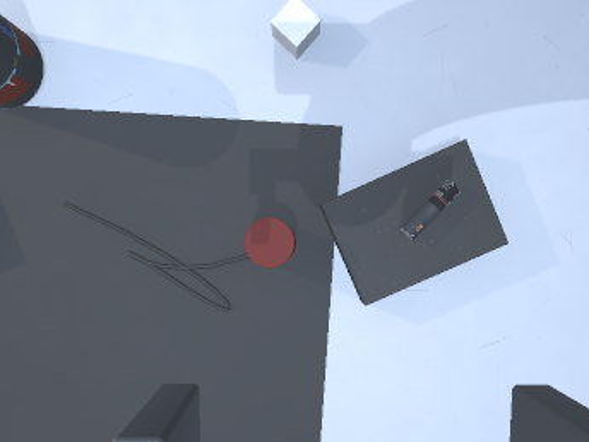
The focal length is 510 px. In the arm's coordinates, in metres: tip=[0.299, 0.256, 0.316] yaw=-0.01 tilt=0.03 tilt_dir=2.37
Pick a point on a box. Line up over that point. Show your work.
Box: pixel (392, 204)
Spot straight below the gripper: (321, 301)
Error right in the image ≈ 0.053 m
Error up in the image ≈ 0.079 m
Image right, in the arm's axes = (cos(yaw), sin(yaw)) = (cos(-0.01), sin(-0.01)) = (1.000, -0.010)
Image up, in the arm's axes = (-sin(yaw), cos(yaw)) = (0.010, 1.000)
Move = error right × image right + error up × image up = 0.053 × (1.000, -0.010) + 0.079 × (0.010, 1.000) = (0.054, 0.078) m
Goal = tip + move = (0.299, 0.256) + (0.054, 0.078) = (0.353, 0.334) m
Length of the move = √(0.054² + 0.078²) = 0.095 m
Already lined up (within 0.02 m)? 0.095 ≥ 0.02, so no
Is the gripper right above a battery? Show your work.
Battery: pixel (430, 209)
Spot straight below the gripper: (321, 301)
Error right in the image ≈ 0.079 m
Error up in the image ≈ 0.074 m
Image right, in the arm's axes = (cos(yaw), sin(yaw)) = (cos(-0.01), sin(-0.01)) = (1.000, -0.010)
Image up, in the arm's axes = (-sin(yaw), cos(yaw)) = (0.010, 1.000)
Move = error right × image right + error up × image up = 0.079 × (1.000, -0.010) + 0.074 × (0.010, 1.000) = (0.080, 0.073) m
Goal = tip + move = (0.299, 0.256) + (0.080, 0.073) = (0.379, 0.329) m
Length of the move = √(0.080² + 0.073²) = 0.108 m
Lined up (within 0.02 m)? 0.108 ≥ 0.02, so no
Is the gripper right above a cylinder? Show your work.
Cylinder: pixel (269, 242)
Spot straight below the gripper: (321, 301)
Error right in the image ≈ -0.039 m
Error up in the image ≈ 0.050 m
Image right, in the arm's axes = (cos(yaw), sin(yaw)) = (cos(-0.01), sin(-0.01)) = (1.000, -0.010)
Image up, in the arm's axes = (-sin(yaw), cos(yaw)) = (0.010, 1.000)
Move = error right × image right + error up × image up = -0.039 × (1.000, -0.010) + 0.050 × (0.010, 1.000) = (-0.038, 0.050) m
Goal = tip + move = (0.299, 0.256) + (-0.038, 0.050) = (0.261, 0.306) m
Length of the move = √((-0.038)² + 0.050²) = 0.063 m
Lined up (within 0.02 m)? 0.063 ≥ 0.02, so no
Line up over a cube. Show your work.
Cube: pixel (295, 26)
Spot straight below the gripper: (321, 301)
Error right in the image ≈ -0.022 m
Error up in the image ≈ 0.213 m
Image right, in the arm's axes = (cos(yaw), sin(yaw)) = (cos(-0.01), sin(-0.01)) = (1.000, -0.010)
Image up, in the arm's axes = (-sin(yaw), cos(yaw)) = (0.010, 1.000)
Move = error right × image right + error up × image up = -0.022 × (1.000, -0.010) + 0.213 × (0.010, 1.000) = (-0.020, 0.213) m
Goal = tip + move = (0.299, 0.256) + (-0.020, 0.213) = (0.279, 0.469) m
Length of the move = √((-0.020)² + 0.213²) = 0.214 m
Already lined up (within 0.02 m)? 0.214 ≥ 0.02, so no
